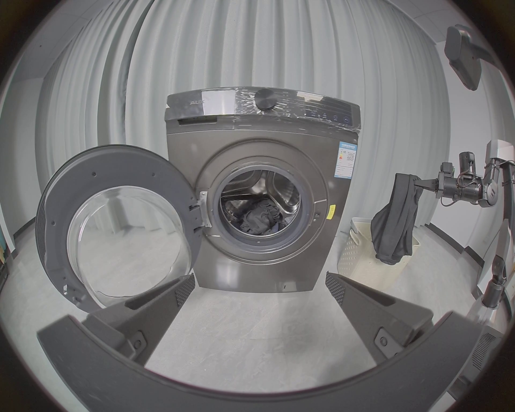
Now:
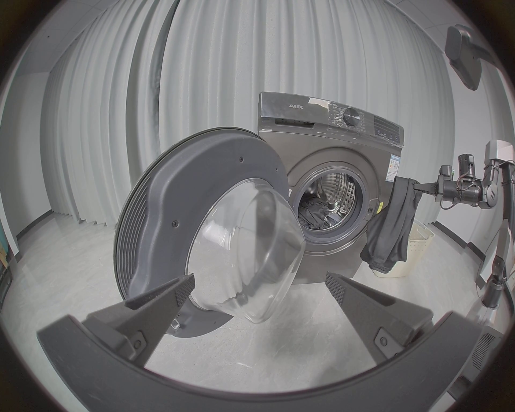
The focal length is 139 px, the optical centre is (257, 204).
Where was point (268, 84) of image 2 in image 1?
[224, 83]
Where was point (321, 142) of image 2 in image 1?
[230, 135]
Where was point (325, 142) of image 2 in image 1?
[234, 136]
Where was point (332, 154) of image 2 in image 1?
[248, 148]
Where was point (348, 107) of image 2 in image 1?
[262, 89]
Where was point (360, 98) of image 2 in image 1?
[329, 86]
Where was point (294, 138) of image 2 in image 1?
[198, 136]
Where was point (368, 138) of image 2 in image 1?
[297, 123]
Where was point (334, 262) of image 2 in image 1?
[280, 273]
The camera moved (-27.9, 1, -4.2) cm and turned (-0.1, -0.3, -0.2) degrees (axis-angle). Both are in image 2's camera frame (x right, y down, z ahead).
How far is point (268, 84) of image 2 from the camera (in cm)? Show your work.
Match in image 1: (224, 83)
Lens distortion: too large to triangulate
Depth ≈ 73.5 cm
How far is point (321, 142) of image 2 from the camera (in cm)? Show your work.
Match in image 1: (230, 135)
Lens distortion: too large to triangulate
Depth ≈ 39.9 cm
